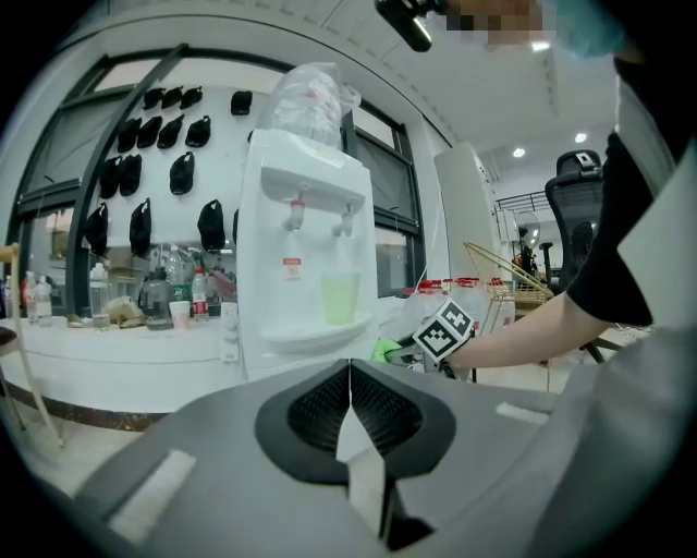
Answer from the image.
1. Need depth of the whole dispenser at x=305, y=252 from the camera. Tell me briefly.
In camera coordinates, the whole dispenser at x=305, y=252 has a depth of 31.7 centimeters.
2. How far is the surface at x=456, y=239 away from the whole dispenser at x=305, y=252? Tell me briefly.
The straight-line distance between the surface at x=456, y=239 and the whole dispenser at x=305, y=252 is 151.6 centimeters.
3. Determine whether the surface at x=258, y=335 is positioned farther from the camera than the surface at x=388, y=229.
no
